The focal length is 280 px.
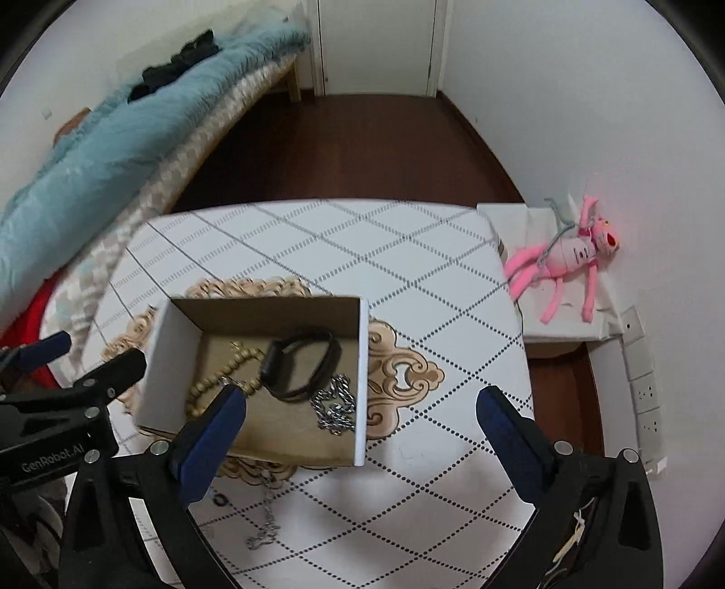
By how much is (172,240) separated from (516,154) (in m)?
1.19

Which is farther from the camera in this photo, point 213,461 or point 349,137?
point 349,137

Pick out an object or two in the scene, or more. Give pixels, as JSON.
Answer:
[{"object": "silver chain", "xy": [338, 403]}, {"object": "black bracelet", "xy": [302, 363]}]

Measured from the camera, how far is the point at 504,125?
918mm

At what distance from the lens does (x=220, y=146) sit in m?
1.29

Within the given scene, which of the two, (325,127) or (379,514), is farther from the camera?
(325,127)

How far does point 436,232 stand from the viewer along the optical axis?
33.0cm

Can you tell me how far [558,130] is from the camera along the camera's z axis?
0.59m

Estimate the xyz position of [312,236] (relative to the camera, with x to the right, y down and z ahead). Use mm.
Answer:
(-58, -87, 327)

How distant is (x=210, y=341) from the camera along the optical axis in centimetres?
25.8

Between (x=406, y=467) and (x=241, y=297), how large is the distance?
193 millimetres

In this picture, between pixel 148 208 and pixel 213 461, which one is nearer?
pixel 213 461

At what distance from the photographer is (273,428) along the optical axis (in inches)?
8.67

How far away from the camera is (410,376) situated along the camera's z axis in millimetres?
245

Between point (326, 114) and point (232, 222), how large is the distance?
1.54m

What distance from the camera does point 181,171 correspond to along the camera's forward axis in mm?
489

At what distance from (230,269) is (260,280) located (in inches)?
1.85

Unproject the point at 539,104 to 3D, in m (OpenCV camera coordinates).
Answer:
(0.633, -0.718, 0.634)
